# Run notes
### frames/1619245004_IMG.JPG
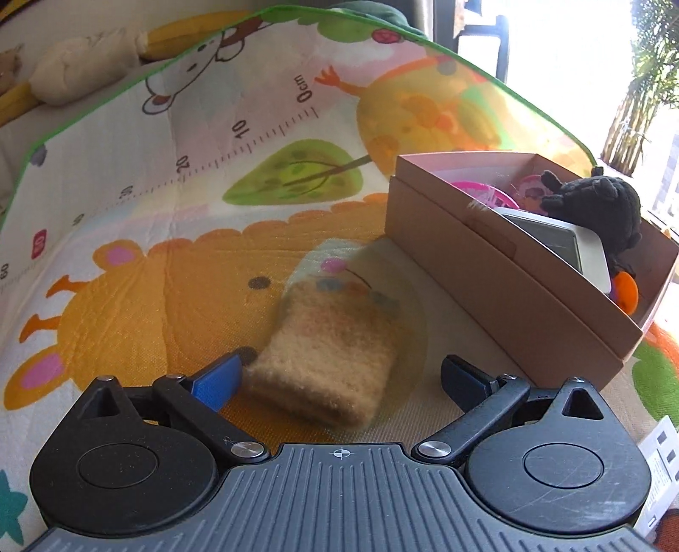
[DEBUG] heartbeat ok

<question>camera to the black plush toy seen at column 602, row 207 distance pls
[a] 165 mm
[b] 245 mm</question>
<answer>a</answer>
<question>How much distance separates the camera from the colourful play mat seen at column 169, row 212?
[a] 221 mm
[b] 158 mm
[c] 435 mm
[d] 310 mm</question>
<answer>d</answer>
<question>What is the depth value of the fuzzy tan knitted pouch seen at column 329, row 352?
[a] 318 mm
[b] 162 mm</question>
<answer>b</answer>
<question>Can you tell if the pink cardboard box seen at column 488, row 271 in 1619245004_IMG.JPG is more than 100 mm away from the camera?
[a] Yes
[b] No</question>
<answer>a</answer>
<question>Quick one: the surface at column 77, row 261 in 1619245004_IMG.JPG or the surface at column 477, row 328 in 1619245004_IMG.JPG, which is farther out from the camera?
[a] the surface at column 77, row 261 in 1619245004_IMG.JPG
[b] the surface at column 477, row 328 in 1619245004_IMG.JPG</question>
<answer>a</answer>
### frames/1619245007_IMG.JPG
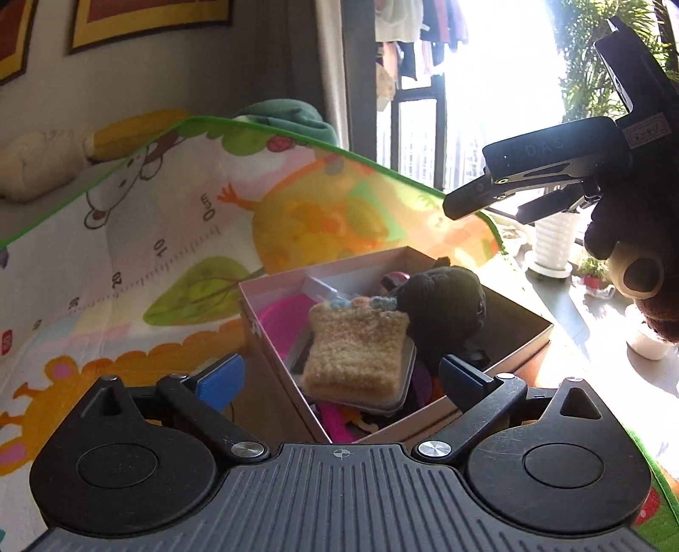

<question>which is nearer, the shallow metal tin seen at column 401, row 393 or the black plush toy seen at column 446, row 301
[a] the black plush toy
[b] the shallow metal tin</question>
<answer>b</answer>
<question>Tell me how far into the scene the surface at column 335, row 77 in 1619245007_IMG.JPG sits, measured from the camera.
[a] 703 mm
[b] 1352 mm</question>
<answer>a</answer>
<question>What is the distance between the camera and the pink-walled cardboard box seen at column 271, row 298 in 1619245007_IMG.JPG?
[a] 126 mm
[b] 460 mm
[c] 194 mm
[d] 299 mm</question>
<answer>d</answer>
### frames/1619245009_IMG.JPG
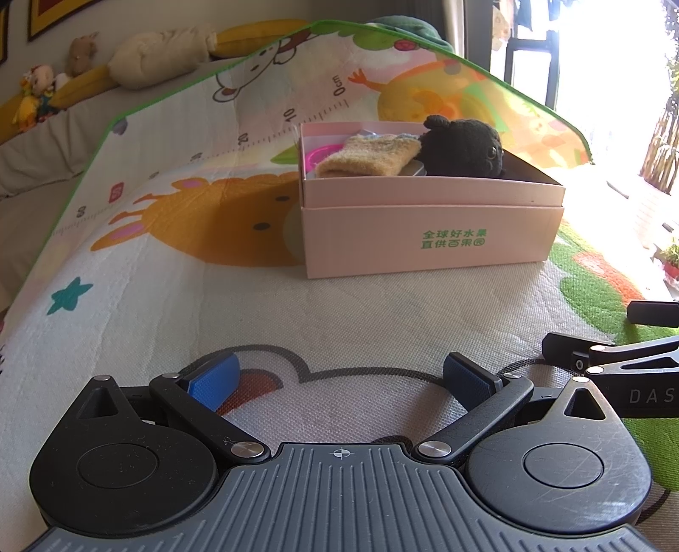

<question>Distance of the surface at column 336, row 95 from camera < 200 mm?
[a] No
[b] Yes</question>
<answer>a</answer>
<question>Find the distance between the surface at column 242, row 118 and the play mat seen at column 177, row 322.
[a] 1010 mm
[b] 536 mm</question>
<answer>b</answer>
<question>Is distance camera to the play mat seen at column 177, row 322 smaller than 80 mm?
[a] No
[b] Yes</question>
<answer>a</answer>
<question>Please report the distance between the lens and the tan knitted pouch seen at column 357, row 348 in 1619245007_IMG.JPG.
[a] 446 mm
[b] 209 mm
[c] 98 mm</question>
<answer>b</answer>
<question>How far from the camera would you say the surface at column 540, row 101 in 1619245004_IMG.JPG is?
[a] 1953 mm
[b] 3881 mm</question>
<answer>a</answer>
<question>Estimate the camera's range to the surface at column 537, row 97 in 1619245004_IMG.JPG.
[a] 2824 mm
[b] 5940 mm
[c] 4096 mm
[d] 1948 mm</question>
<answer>d</answer>
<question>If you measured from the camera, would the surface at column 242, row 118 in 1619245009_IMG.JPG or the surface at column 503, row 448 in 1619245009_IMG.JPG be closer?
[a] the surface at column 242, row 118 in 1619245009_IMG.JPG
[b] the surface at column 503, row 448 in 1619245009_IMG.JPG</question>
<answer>b</answer>
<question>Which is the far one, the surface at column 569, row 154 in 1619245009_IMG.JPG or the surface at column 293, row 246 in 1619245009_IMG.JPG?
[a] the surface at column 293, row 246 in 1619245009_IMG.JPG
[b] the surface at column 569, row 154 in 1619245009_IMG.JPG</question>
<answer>b</answer>
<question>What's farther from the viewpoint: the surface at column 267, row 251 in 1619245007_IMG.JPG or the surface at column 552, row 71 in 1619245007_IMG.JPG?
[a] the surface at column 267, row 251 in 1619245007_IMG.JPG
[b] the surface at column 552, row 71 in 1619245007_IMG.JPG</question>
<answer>b</answer>
